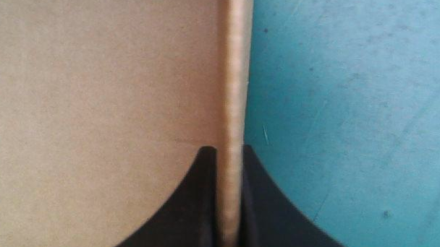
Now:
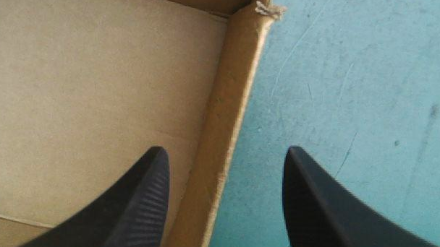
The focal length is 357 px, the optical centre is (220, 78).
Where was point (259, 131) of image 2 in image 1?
hidden
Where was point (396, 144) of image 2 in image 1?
[386, 215]
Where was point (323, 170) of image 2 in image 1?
on the gripper
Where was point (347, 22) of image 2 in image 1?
[321, 39]
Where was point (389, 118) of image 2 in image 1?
[379, 179]
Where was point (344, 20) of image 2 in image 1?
[317, 37]
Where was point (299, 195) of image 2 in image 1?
on the gripper
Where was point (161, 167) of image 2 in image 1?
on the gripper
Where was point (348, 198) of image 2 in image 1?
on the gripper
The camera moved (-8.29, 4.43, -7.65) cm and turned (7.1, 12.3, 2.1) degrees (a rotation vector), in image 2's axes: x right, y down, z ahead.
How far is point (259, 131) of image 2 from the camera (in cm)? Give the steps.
Match in image 1: hidden, so can't triangulate
Depth by eye ~ 26.2 cm
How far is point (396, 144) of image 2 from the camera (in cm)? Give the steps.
Match in image 1: (386, 215)
Lens distortion: small
Without the rotation = (386, 215) rotated by (-7.1, -12.3, -2.1) degrees = (312, 251)
Parallax in y = 251 - 144 = 107 px
Pixels from centre = 251 - 78 = 173 px
Depth = (focal length * move down - pixels from centre * move ahead) / parallax = (357 * 4.43 - 173 * (-7.65)) / 107 = (1581.51 - (-1323.45)) / 107 = 2904.96 / 107 = 27.1 cm
